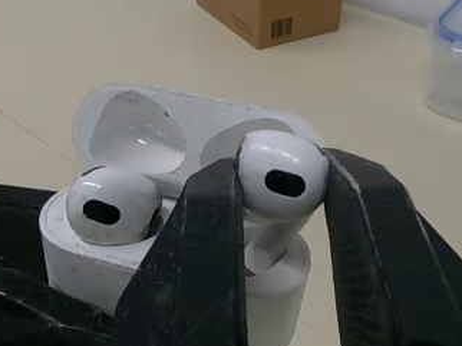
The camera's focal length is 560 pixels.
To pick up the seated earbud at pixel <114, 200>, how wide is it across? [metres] About 0.017 metres
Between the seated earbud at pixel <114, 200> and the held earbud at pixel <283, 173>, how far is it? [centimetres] About 3.0 centimetres
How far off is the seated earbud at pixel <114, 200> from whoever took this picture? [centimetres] About 9.8 centimetres
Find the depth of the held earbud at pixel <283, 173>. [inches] About 3.6 inches
